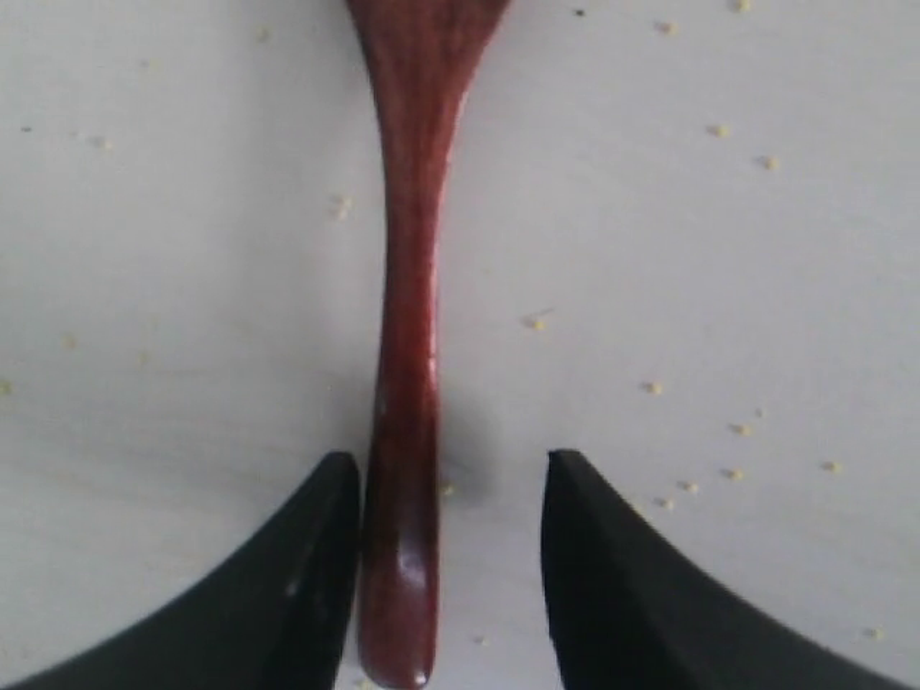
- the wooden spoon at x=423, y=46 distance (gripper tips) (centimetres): 7.3
